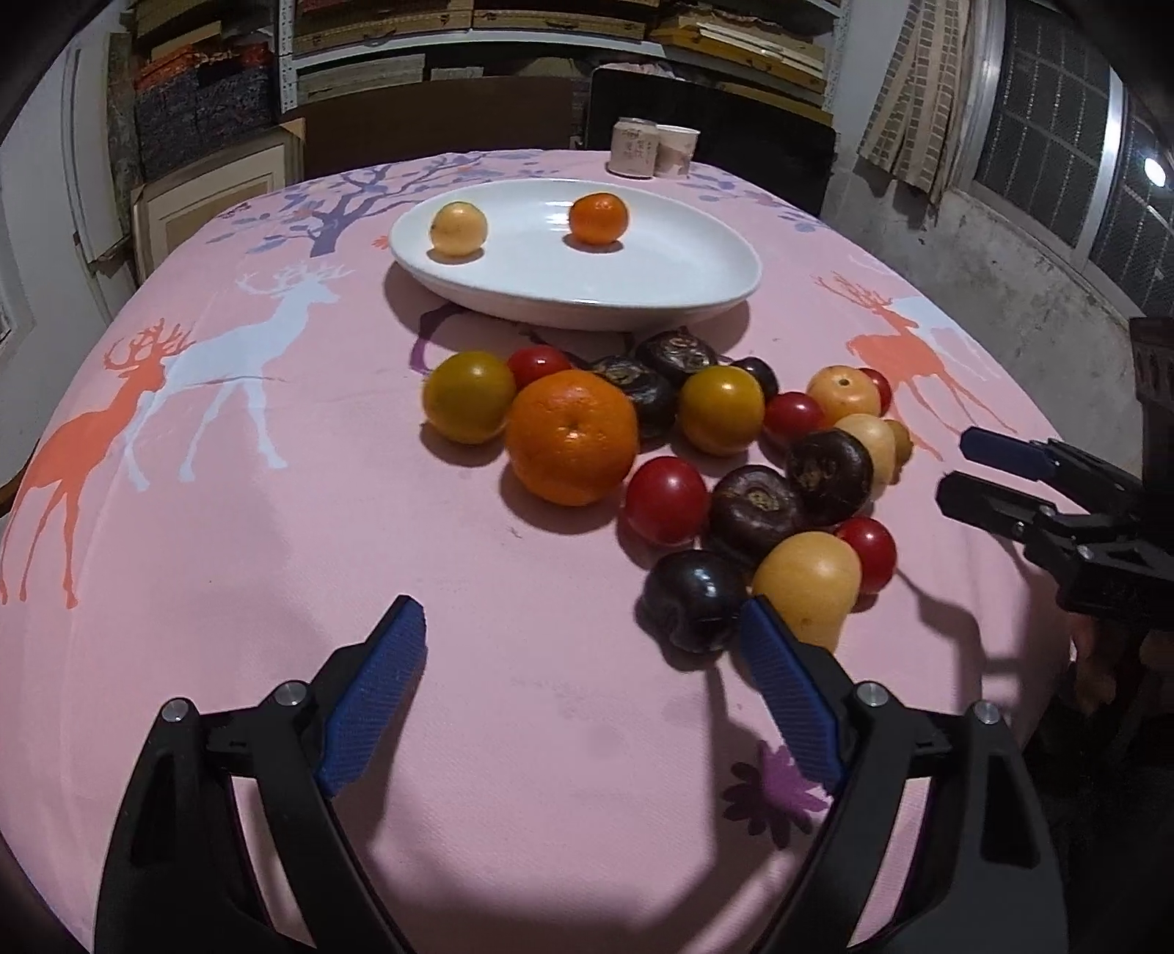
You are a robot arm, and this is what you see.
If this photo were turned upside down, would the bigger orange near (572, 439) show up to the right or left of the pale yellow fruit near (808, 577)?
[a] left
[b] right
Answer:
b
Suppose the photo is turned upside down. Does the pale yellow fruit near (808, 577) end up nearer the bottom than the paper cup near (679, 140)?
[a] yes
[b] no
Answer:
b
